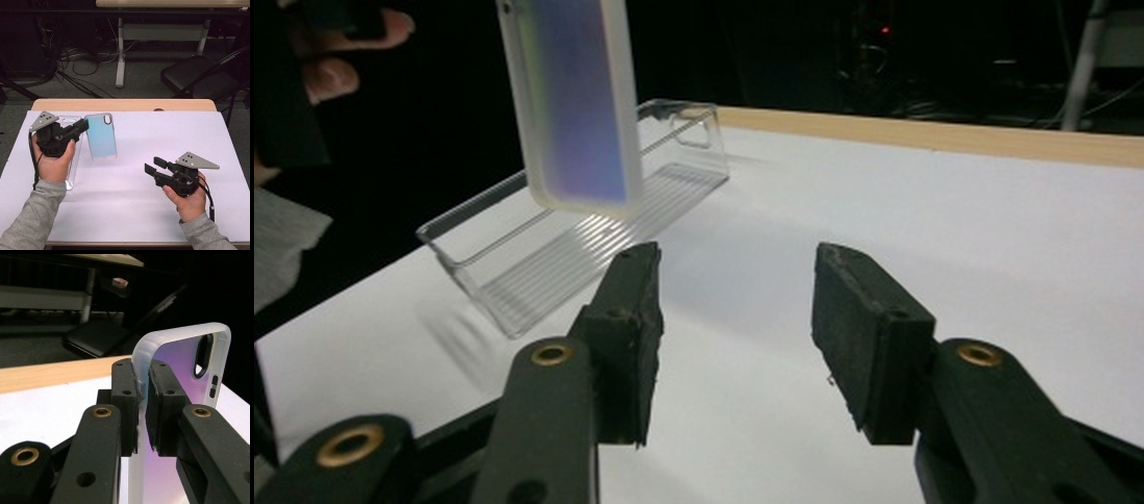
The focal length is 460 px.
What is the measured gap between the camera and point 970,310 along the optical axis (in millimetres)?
255

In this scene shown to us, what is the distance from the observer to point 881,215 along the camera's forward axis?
34.3cm

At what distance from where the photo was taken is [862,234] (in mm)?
331

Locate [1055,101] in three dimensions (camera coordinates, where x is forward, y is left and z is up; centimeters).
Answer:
(158.9, -125.2, 52.4)

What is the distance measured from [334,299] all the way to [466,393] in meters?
0.26

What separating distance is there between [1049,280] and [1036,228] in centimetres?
5.1

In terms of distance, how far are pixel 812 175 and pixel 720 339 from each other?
0.20m

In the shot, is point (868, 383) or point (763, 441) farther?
point (763, 441)

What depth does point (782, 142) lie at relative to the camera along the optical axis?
486 millimetres

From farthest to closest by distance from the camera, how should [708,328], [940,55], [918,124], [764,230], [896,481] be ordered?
[940,55] > [918,124] > [764,230] > [708,328] > [896,481]

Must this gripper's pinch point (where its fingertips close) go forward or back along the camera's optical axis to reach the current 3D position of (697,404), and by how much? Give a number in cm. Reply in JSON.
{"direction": "forward", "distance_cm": 13.8}

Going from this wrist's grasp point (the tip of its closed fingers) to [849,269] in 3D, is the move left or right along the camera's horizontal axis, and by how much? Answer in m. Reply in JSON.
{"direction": "right", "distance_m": 0.021}

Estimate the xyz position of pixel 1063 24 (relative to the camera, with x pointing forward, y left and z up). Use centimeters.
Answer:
(141.7, -114.1, 71.0)

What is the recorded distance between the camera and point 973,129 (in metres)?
0.45

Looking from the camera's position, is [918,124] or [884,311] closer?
[884,311]

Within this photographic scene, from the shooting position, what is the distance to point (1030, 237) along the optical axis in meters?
0.29

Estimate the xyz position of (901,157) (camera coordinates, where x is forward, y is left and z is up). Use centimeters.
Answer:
(40.1, -17.9, 8.2)

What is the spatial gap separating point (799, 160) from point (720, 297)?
0.19m

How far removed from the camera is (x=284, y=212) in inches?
9.39

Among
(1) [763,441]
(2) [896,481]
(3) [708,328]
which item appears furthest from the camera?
(3) [708,328]

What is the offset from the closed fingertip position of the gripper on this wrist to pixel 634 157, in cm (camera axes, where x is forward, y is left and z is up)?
(9.9, 3.8, 4.9)

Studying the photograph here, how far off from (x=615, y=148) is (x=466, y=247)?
22.0 centimetres

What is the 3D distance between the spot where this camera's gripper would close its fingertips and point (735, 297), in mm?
201

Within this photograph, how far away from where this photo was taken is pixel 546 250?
42.1cm

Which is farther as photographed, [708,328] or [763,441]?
[708,328]

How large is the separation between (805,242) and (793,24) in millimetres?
1448

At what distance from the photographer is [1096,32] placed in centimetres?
124.3
